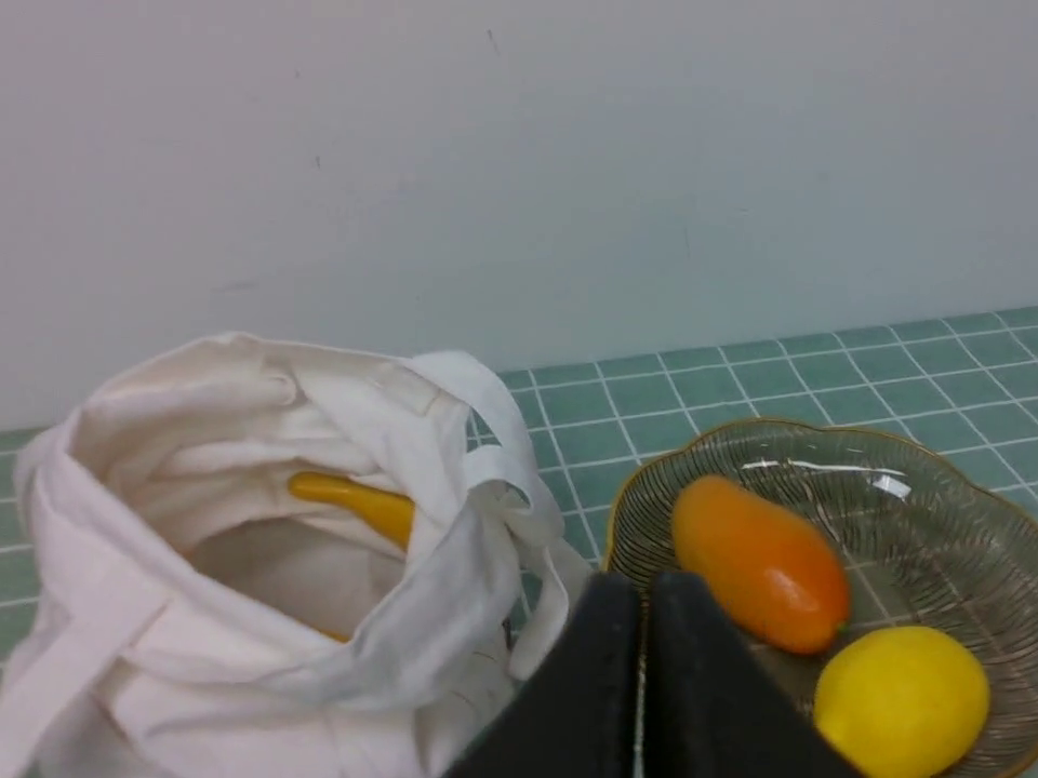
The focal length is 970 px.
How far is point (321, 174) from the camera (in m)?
0.557
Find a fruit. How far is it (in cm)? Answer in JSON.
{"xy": [764, 560], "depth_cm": 48.4}
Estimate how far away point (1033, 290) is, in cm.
79.7
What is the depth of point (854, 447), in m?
0.606
